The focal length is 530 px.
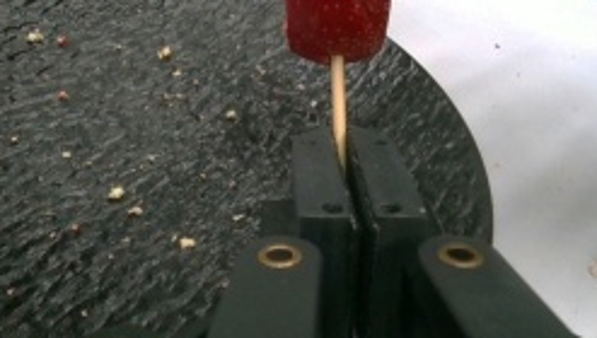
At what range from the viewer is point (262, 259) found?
72 mm

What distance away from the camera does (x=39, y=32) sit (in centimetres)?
20.2

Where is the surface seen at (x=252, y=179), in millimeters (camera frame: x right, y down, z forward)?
(-17, 4, 195)

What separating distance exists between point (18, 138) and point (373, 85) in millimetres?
148

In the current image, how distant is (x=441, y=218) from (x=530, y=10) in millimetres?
249

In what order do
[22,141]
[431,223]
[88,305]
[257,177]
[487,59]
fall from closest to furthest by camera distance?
[431,223], [88,305], [22,141], [257,177], [487,59]

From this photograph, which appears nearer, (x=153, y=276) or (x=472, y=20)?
(x=153, y=276)

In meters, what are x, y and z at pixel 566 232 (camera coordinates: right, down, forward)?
(0.118, 0.028, 0.235)

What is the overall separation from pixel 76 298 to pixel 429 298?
0.357 feet

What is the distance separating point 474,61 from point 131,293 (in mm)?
241

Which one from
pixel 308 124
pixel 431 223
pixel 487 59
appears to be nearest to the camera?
pixel 431 223

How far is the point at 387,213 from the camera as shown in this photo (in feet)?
0.257

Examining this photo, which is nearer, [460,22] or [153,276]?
[153,276]

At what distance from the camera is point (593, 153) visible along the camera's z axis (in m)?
0.281

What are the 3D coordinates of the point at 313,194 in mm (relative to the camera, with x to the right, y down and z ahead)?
(2, 4, 85)

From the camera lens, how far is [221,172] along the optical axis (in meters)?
0.193

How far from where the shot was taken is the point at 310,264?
0.070 metres

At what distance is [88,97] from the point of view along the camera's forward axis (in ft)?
0.641

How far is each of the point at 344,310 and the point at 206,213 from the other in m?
0.106

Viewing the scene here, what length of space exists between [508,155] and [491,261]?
205mm

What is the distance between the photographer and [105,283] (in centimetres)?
15.0

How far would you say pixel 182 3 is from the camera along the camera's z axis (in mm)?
241

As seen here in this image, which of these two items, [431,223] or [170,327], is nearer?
[431,223]
